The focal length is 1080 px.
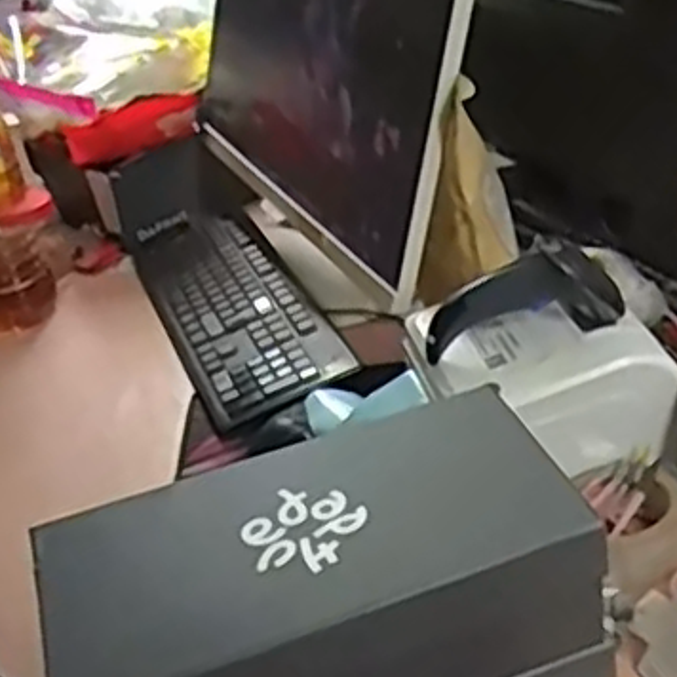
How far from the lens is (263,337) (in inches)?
43.47

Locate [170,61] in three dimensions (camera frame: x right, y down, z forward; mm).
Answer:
(-233, -389, 1562)

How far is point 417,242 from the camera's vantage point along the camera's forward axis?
95.1cm

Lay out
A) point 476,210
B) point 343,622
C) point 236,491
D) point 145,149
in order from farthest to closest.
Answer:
point 145,149 → point 476,210 → point 236,491 → point 343,622

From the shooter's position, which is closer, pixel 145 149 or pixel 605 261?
pixel 605 261

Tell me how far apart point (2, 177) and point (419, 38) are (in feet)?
1.674

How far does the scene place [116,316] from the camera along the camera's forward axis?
1.253 m

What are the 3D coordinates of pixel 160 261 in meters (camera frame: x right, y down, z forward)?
(-0.210, -0.092, 1.331)

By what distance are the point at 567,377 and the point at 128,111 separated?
743mm

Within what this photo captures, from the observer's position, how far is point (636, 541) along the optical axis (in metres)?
0.778

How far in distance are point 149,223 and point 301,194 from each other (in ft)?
0.970

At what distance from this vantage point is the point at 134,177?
4.460 ft

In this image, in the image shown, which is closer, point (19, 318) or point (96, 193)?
point (19, 318)

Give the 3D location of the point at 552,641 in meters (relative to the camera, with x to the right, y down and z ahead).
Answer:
(0.124, 0.175, 0.616)

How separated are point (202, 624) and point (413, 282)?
47.5 centimetres

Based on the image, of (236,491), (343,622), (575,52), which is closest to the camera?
(343,622)

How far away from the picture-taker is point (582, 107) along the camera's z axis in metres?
1.195

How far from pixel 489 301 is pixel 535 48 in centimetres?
39.1

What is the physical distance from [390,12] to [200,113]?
1.437 ft

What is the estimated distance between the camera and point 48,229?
135.8cm

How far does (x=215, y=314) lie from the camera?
3.971 feet

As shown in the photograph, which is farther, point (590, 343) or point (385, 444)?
point (590, 343)

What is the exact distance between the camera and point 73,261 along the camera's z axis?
1353 millimetres
